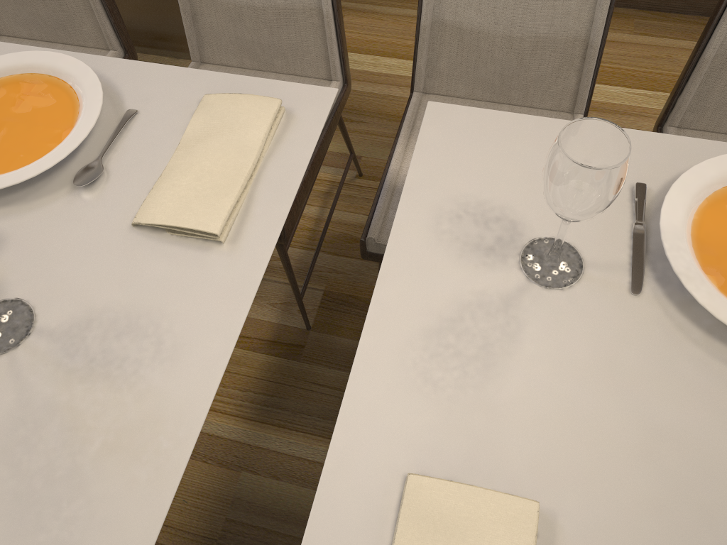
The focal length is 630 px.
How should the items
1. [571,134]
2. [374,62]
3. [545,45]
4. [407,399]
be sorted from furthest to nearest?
[374,62]
[545,45]
[407,399]
[571,134]

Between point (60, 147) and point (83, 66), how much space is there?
187 mm

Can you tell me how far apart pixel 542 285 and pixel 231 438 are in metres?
0.96

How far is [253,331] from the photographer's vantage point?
1.65 metres

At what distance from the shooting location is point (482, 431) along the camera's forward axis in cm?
72

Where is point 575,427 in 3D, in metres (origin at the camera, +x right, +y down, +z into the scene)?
(0.24, 0.21, 0.71)

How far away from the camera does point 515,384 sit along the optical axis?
0.74 metres

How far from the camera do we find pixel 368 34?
7.62 feet

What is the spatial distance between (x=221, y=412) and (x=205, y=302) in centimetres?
79

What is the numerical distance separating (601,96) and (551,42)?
887 mm

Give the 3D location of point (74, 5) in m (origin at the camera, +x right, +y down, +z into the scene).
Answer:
(-0.71, -0.59, 1.54)

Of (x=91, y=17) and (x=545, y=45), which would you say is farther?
(x=91, y=17)

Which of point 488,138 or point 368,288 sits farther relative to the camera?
point 368,288

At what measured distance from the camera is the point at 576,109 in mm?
1387

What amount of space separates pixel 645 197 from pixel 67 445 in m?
0.81

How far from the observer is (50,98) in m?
1.04

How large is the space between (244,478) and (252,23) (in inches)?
41.0

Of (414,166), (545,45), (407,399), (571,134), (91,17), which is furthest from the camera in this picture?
(91,17)

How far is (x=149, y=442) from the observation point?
73cm

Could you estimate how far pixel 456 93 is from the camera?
145 centimetres

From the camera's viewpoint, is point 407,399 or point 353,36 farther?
point 353,36

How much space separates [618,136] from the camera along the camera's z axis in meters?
0.67

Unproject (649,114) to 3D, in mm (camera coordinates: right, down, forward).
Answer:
(918, -423, 2021)
